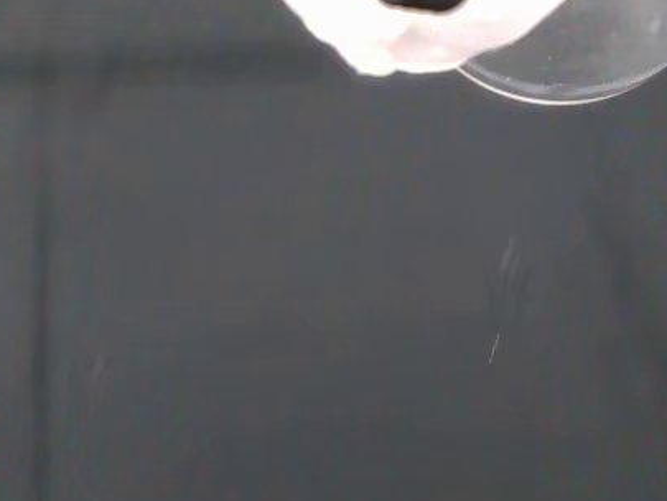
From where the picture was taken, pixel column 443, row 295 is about 387 mm away.
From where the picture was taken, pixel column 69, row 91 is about 429 mm away.
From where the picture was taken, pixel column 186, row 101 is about 429 mm away.
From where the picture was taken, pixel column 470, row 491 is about 349 mm away.
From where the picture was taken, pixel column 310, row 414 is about 361 mm away.
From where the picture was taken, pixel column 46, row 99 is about 427 mm away.
